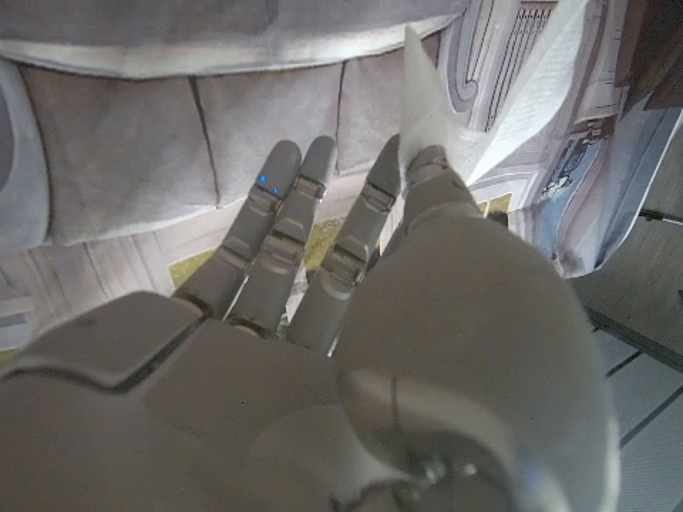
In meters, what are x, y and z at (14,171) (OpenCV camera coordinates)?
(-0.342, -0.082, 0.308)

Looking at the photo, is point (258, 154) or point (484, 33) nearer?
point (258, 154)

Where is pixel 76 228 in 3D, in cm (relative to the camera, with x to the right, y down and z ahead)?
(-30.5, -2.9, 34.2)

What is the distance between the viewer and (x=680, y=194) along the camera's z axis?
1.588 m

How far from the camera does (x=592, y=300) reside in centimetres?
196.4

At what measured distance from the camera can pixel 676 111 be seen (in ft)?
2.915

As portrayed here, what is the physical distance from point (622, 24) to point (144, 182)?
0.903m

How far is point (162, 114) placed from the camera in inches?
13.30

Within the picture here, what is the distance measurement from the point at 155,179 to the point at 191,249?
0.107 metres

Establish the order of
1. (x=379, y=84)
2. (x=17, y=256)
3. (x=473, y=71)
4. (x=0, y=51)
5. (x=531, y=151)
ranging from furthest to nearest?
(x=531, y=151) > (x=473, y=71) > (x=379, y=84) > (x=17, y=256) > (x=0, y=51)

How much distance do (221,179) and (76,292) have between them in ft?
0.719

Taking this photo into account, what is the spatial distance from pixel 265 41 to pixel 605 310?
2289mm

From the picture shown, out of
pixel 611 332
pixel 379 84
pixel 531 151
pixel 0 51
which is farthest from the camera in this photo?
pixel 611 332

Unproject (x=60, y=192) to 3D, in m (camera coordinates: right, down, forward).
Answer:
(-0.310, -0.064, 0.328)

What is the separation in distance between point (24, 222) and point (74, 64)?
0.166 meters

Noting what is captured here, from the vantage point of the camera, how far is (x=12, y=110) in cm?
29.3

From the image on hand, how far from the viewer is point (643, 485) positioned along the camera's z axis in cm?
122.6

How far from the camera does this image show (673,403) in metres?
1.521

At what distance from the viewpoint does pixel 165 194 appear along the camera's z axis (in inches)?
14.28

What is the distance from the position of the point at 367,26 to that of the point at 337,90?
0.074 metres

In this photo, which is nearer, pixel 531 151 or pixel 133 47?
pixel 133 47

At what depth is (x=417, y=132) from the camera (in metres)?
0.116
